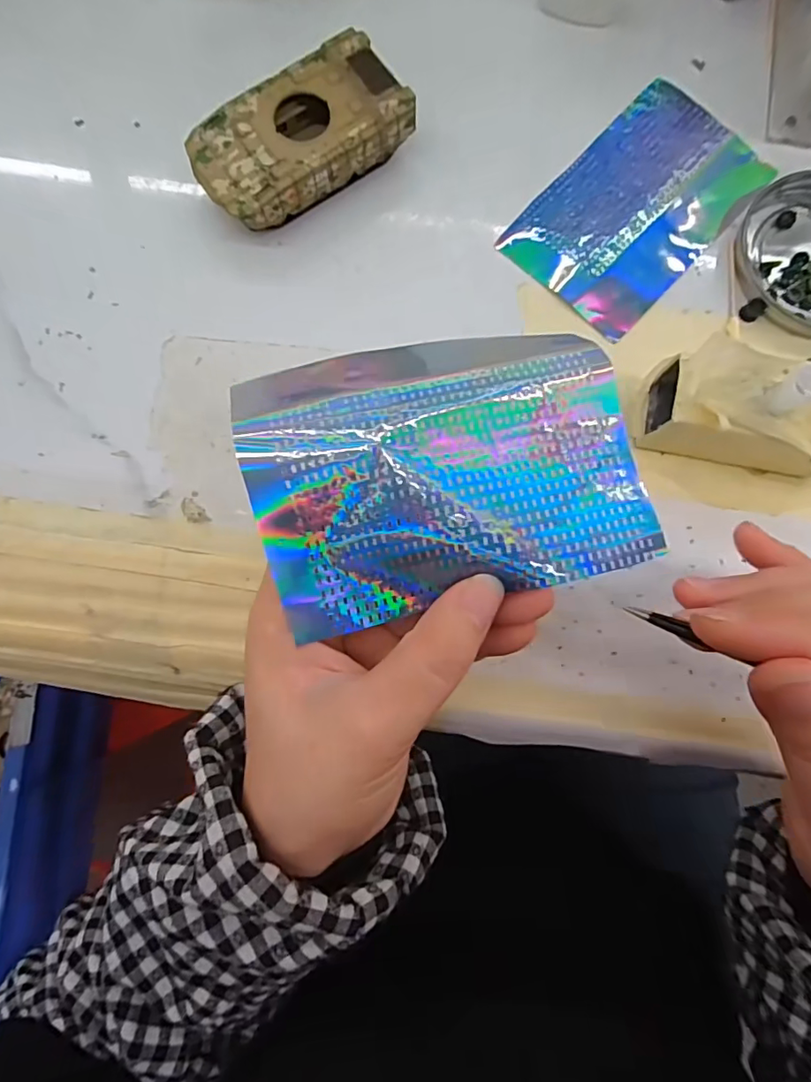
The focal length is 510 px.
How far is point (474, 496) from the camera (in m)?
0.156
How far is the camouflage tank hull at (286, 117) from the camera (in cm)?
23.6
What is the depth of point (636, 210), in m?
0.243
